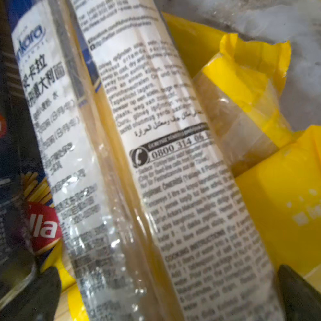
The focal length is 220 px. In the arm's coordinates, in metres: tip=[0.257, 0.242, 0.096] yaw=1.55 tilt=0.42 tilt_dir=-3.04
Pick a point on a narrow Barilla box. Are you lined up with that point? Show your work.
Narrow Barilla box: at (40, 223)
Where the gripper would land: (165, 277)
Gap right in the picture: about -0.090 m
Gap up in the picture: about 0.003 m
Picture right, in the arm's axes = (cos(yaw), sin(yaw)) = (cos(1.55), sin(1.55)) = (0.021, 1.000)
Picture up, in the arm's axes = (-sin(yaw), cos(yaw)) = (-1.000, 0.021)
Move = gap right * picture right + gap up * picture up = -0.090 * (0.021, 1.000) + 0.003 * (-1.000, 0.021) = (-0.005, -0.090) m
Target = tip + move = (0.257, 0.242) + (-0.005, -0.090) = (0.252, 0.152) m
Length of the move = sqrt((-0.005)^2 + (-0.090)^2) = 0.090 m
Lined up (within 0.02 m)? 0.090 >= 0.02, so no
